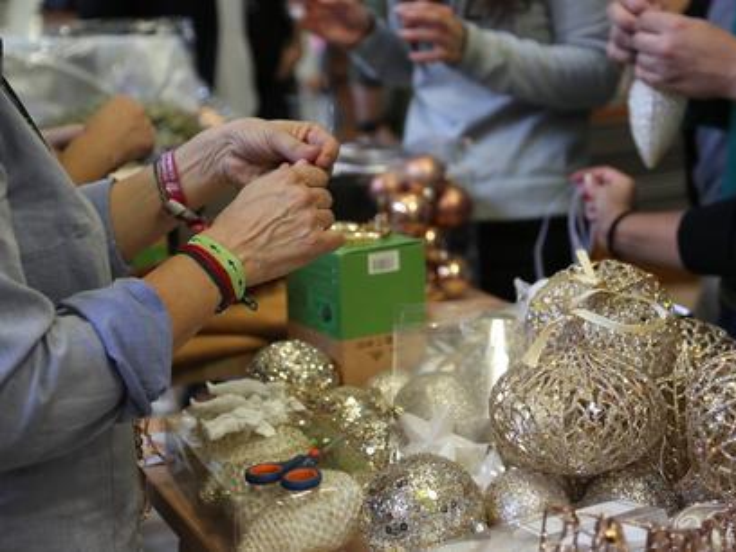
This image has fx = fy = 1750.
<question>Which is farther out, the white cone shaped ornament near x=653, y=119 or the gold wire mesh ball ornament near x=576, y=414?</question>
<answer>The white cone shaped ornament is more distant.</answer>
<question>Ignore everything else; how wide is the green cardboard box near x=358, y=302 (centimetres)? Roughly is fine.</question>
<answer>10 cm or so.</answer>
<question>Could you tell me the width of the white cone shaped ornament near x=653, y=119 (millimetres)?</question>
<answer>54 mm wide.</answer>
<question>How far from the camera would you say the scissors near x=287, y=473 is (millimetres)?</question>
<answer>Maybe 1306 mm.</answer>
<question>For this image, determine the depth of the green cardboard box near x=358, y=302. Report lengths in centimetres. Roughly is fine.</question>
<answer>The depth is 165 cm.</answer>
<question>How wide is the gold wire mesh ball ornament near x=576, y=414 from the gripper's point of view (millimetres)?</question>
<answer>123 mm wide.</answer>
